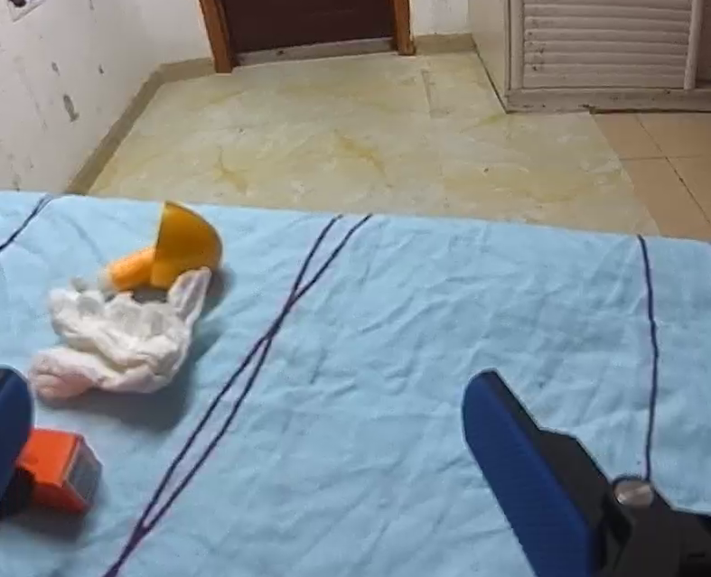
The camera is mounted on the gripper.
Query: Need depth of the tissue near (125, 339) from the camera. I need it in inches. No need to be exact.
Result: The tissue near (125, 339) sits about 9 inches away.
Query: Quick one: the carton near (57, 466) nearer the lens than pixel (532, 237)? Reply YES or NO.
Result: YES
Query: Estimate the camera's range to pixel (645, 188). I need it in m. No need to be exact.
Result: Estimated at 1.46 metres.
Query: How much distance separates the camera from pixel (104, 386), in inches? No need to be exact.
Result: The depth is 8 inches.
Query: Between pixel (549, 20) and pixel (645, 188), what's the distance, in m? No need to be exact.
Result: ~0.61 metres
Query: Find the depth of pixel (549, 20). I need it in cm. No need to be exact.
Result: Pixel (549, 20) sits about 157 centimetres away.
